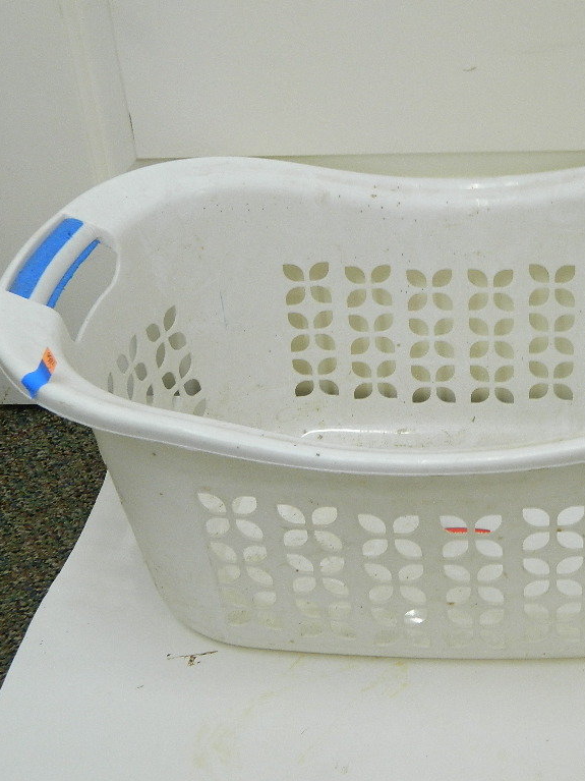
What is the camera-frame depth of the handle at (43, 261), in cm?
97.2
